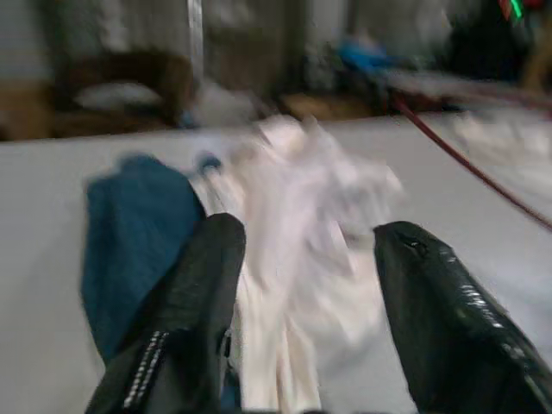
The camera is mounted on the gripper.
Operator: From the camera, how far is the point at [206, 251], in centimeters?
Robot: Somewhere near 7.6 centimeters.
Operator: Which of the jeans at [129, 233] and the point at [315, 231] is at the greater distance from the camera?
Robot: I think the point at [315, 231].
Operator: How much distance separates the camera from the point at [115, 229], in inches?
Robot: It's roughly 11.3 inches from the lens.
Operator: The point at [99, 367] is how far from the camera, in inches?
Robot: The point at [99, 367] sits about 10.5 inches away.
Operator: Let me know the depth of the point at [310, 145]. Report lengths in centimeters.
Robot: Depth: 39.3 centimeters.
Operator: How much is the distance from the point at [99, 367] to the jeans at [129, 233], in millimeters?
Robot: My estimate is 104 millimeters.
